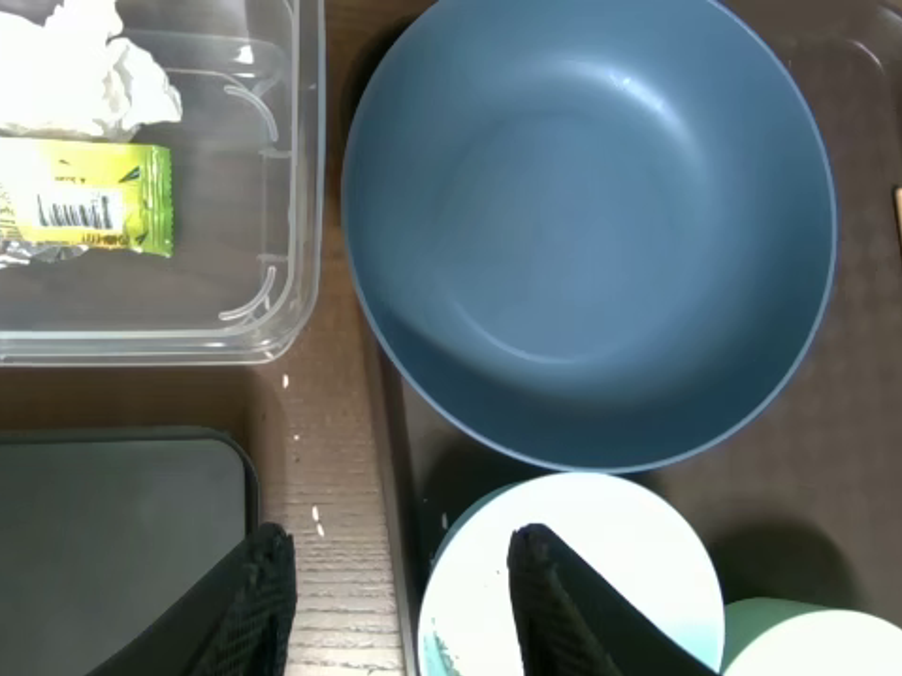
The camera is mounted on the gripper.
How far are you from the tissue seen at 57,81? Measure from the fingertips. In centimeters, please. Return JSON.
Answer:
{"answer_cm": 21.9}
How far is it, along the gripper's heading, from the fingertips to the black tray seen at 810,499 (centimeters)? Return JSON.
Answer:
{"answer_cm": 16.1}
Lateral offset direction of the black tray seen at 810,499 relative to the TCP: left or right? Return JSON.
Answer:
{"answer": "right"}
